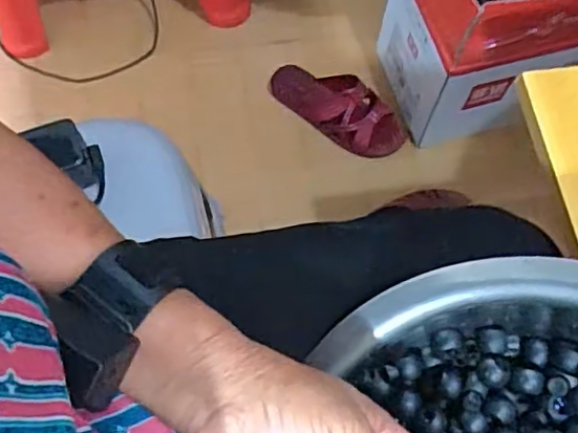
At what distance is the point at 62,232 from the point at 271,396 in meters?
0.121

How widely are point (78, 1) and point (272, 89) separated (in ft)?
1.297

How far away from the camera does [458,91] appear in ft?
2.779

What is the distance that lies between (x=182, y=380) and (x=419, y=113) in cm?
72.3

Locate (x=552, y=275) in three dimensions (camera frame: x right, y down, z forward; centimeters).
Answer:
(13.0, 2.9, 30.3)

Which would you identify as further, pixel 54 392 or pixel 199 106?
pixel 199 106

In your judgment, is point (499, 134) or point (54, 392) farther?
point (499, 134)

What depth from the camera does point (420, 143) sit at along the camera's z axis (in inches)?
37.53

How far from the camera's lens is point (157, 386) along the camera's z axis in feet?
0.925

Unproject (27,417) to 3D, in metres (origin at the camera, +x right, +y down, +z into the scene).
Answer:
(-0.079, 0.061, 0.186)

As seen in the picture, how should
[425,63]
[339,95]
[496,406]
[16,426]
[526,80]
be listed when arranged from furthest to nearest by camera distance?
[339,95], [425,63], [526,80], [496,406], [16,426]

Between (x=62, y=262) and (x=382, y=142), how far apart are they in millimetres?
734

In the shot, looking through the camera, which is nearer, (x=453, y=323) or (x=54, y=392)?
(x=54, y=392)

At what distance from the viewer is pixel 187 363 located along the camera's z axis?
0.282 metres

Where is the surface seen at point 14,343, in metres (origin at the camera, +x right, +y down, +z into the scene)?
(-0.086, 0.040, 0.191)

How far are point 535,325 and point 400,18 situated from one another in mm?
695

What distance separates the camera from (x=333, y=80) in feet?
3.257

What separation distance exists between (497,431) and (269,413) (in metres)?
0.139

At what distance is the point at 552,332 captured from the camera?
0.344 m

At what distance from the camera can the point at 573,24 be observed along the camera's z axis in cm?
77.4

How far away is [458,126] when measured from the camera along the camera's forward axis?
939mm

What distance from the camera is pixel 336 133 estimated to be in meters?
0.964

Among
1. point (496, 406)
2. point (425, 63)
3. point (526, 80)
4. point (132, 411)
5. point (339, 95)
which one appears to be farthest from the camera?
point (339, 95)
